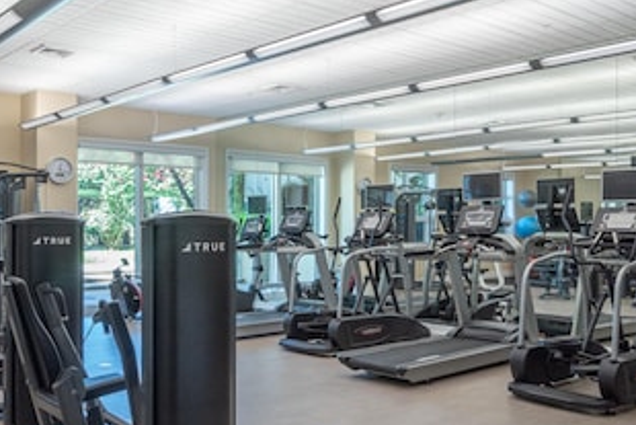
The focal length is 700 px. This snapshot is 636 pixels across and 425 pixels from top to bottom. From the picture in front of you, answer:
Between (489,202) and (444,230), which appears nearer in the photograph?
(489,202)

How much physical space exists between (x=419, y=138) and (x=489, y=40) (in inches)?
180

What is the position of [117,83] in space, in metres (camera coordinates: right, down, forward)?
(-2.91, -1.88, 9.90)

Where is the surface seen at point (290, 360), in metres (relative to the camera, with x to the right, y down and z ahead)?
(-0.29, 1.47, 7.04)

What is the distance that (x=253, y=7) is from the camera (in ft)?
22.1

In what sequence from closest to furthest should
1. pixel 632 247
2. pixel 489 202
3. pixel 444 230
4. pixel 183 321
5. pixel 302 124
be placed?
pixel 183 321 < pixel 632 247 < pixel 489 202 < pixel 444 230 < pixel 302 124

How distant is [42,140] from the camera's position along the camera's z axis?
33.3ft

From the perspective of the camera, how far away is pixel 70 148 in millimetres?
10535

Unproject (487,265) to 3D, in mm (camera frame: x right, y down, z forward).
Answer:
(3793, 1190, 16152)

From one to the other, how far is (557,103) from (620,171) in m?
6.02

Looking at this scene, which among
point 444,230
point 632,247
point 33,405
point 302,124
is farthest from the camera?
point 302,124

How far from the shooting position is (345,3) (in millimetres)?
6691

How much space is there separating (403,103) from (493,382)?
6732 mm

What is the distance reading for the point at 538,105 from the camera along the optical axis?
40.6ft

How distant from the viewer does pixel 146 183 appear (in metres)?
12.2

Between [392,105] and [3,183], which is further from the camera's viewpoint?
[392,105]

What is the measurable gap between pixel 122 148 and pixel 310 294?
4071mm

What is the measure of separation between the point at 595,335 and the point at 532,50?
11.3 ft

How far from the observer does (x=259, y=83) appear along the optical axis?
32.8 feet

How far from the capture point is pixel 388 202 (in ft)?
30.9

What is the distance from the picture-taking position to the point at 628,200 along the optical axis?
6377mm

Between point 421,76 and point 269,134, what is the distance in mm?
4839

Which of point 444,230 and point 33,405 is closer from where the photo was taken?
point 33,405
